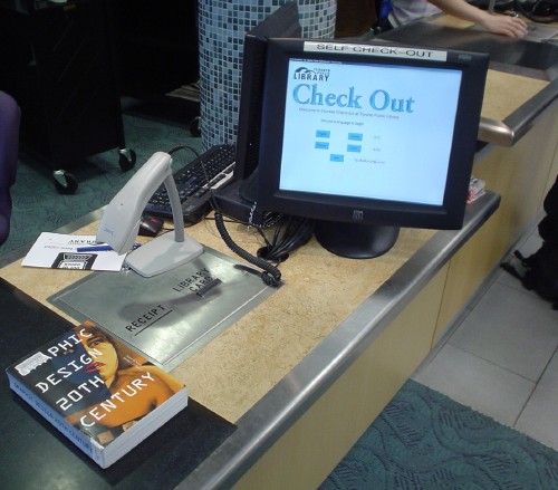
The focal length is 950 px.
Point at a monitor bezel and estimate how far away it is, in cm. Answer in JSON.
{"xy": [369, 205], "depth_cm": 162.5}
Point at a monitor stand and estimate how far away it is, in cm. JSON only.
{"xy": [355, 239], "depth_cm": 170.3}
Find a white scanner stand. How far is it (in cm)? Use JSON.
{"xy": [131, 217], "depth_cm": 145.2}
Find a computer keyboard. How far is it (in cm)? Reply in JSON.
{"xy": [196, 184], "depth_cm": 183.7}
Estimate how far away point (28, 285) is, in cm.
157.6
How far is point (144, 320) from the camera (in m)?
1.513
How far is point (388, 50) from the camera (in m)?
1.520
